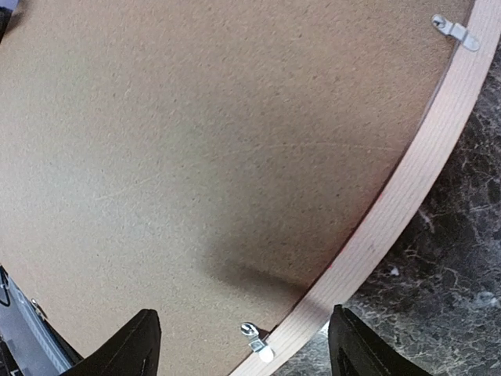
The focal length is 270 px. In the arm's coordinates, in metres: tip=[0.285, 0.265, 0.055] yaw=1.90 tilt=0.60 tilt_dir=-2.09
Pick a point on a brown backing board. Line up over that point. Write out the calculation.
Brown backing board: pixel (196, 149)
Where the gripper would land: (266, 301)
Offset right in the picture ≈ -0.031 m
Offset up in the picture ≈ 0.071 m
Picture right, in the arm's axes = (cos(yaw), sin(yaw)) = (cos(1.90), sin(1.90)) = (-0.323, 0.946)
Picture up, in the arm's axes = (-sin(yaw), cos(yaw)) = (-0.946, -0.323)
Move = offset right × picture right + offset up × picture up = -0.031 × (-0.323, 0.946) + 0.071 × (-0.946, -0.323) = (-0.057, -0.052) m
Goal = tip + move = (0.285, 0.265) + (-0.057, -0.052) = (0.228, 0.213) m
Distance to move = √((-0.057)² + (-0.052)²) = 0.077 m
Already lined up (within 0.02 m)? 0.077 ≥ 0.02, so no
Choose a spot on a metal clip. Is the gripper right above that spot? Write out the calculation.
Metal clip: pixel (249, 329)
Where the gripper would land: (266, 301)
Offset right in the picture ≈ -0.009 m
Offset up in the picture ≈ -0.017 m
Picture right, in the arm's axes = (cos(yaw), sin(yaw)) = (cos(1.90), sin(1.90)) = (-0.323, 0.946)
Picture up, in the arm's axes = (-sin(yaw), cos(yaw)) = (-0.946, -0.323)
Move = offset right × picture right + offset up × picture up = -0.009 × (-0.323, 0.946) + (-0.017) × (-0.946, -0.323) = (0.019, -0.003) m
Goal = tip + move = (0.285, 0.265) + (0.019, -0.003) = (0.304, 0.262) m
Distance to move = √(0.019² + (-0.003)²) = 0.019 m
Lined up (within 0.02 m)? 0.019 < 0.02, so yes
